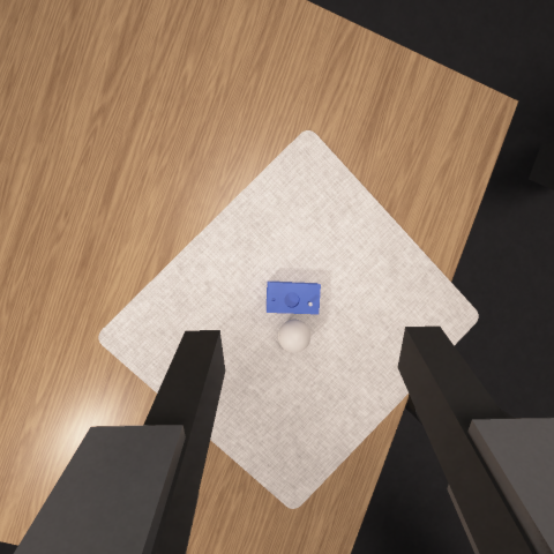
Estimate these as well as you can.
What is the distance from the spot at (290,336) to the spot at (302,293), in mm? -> around 58 mm
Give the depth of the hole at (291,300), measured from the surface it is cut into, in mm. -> around 7 mm
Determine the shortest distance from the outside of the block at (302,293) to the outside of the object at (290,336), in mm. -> around 8 mm
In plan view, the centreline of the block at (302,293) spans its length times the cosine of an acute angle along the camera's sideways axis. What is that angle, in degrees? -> around 3°
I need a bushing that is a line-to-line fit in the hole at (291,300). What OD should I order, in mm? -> around 20 mm
